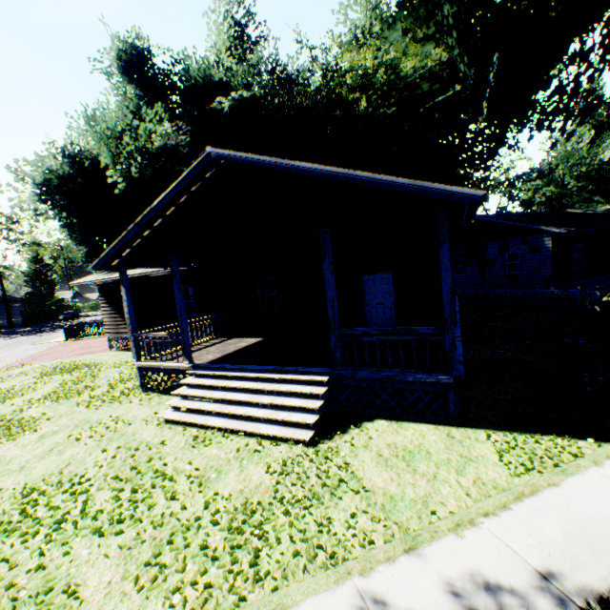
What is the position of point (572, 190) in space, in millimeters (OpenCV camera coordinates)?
(43089, -18510, 49156)

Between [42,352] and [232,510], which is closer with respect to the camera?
[232,510]

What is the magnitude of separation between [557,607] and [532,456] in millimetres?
2650

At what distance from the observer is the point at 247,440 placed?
6.63m

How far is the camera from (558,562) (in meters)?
3.24

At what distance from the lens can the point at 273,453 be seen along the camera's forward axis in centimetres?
605

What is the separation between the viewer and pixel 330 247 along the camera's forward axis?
711 cm

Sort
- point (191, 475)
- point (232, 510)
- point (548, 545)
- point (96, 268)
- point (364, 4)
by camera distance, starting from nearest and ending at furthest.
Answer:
point (548, 545)
point (232, 510)
point (191, 475)
point (96, 268)
point (364, 4)

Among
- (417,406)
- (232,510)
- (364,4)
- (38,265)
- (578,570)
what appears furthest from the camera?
(38,265)

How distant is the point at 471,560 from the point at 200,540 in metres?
3.36

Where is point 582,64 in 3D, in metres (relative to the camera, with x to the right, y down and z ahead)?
(17.09, -14.81, 18.77)

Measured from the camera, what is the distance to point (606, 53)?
18.9 meters

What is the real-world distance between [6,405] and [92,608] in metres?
11.2

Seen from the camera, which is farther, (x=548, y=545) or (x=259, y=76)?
(x=259, y=76)

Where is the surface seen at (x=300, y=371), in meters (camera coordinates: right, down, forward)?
(-0.11, 1.66, 7.65)

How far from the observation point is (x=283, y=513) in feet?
14.5

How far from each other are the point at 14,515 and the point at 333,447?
5.48m

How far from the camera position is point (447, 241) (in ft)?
19.5

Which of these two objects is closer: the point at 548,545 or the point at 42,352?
the point at 548,545

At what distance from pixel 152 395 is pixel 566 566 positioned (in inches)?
420

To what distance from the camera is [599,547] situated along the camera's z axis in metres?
3.36

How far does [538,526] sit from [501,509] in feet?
1.30

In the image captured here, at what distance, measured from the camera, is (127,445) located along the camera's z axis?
23.0ft
